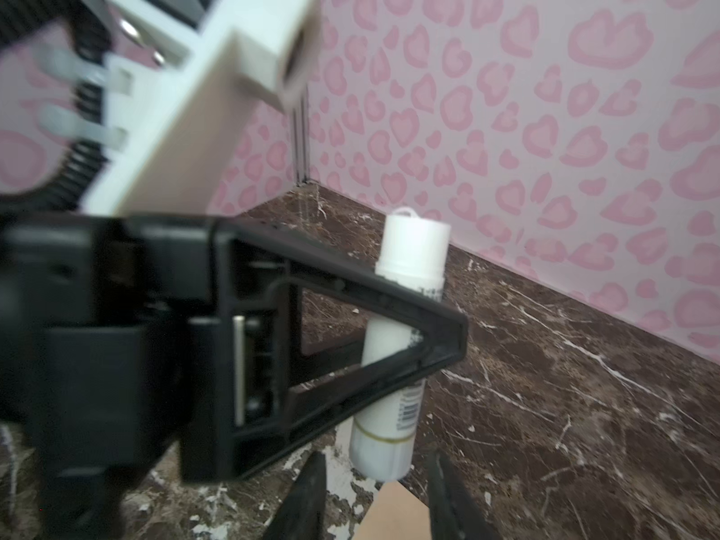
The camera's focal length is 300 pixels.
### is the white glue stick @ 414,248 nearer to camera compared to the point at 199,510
yes

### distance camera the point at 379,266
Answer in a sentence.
The distance from the camera to the point at 379,266 is 109 millimeters.

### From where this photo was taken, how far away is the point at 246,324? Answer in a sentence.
By my estimate, the point at 246,324 is 79 millimeters from the camera.

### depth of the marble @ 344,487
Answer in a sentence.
The marble @ 344,487 has a depth from the camera of 316 millimeters.

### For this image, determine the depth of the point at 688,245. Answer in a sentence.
In this image, the depth of the point at 688,245 is roughly 453 millimeters.

